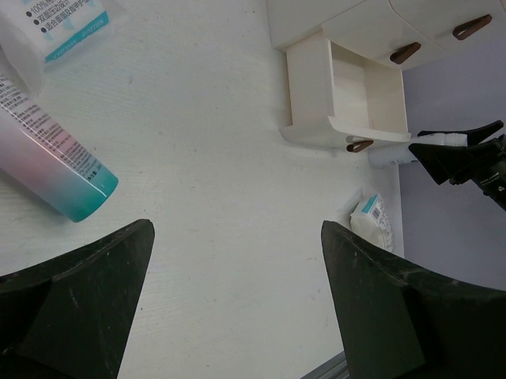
Looking at this frame, should the TCP go left to align with the teal-capped pink tube? True or false?
true
